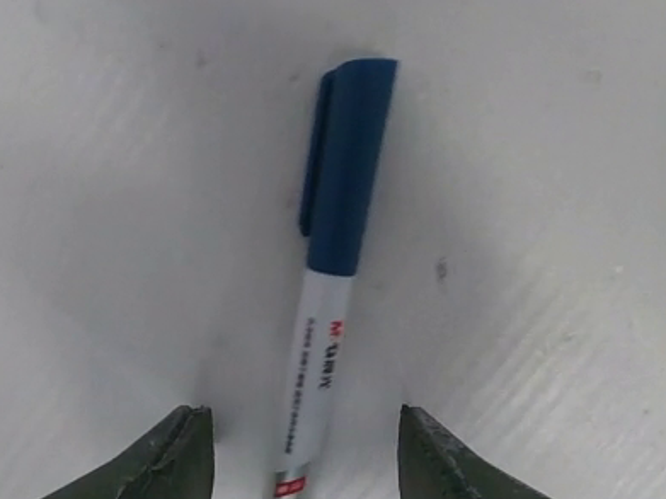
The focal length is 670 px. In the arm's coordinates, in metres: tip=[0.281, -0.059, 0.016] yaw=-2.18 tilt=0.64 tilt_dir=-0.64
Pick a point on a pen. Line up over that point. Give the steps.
Pen: pixel (355, 91)
Where the gripper would land: (304, 416)
Gap right in the image ≈ 0.009 m
Gap up in the image ≈ 0.069 m
Image right, in the arm's axes = (cos(yaw), sin(yaw)) = (cos(-2.18), sin(-2.18)) = (-0.572, -0.820)
Image up, in the arm's axes = (-sin(yaw), cos(yaw)) = (0.820, -0.572)
Move = gap right * image right + gap up * image up = 0.009 * (-0.572, -0.820) + 0.069 * (0.820, -0.572) = (0.051, -0.047) m
New position = tip + move = (0.281, -0.059) + (0.051, -0.047) = (0.332, -0.106) m
Length of the move = sqrt(0.051^2 + (-0.047)^2) = 0.069 m
Already lined up (within 0.02 m)? 0.069 >= 0.02, so no
